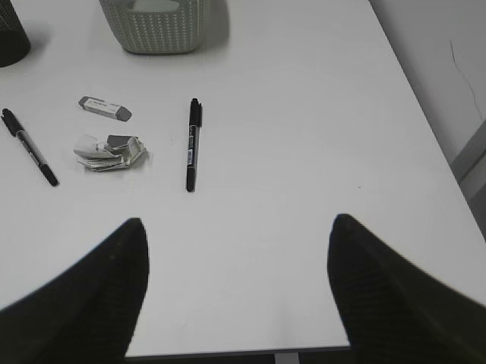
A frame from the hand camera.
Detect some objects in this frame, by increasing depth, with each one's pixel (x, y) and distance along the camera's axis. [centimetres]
- crumpled paper: [118, 152], 39.4 cm
- black marker pen: [14, 127], 43.5 cm
- white eraser: [116, 111], 45.1 cm
- black marker pen: [195, 113], 45.7 cm
- gray plastic basket: [141, 26], 48.9 cm
- black mesh cup: [14, 42], 50.7 cm

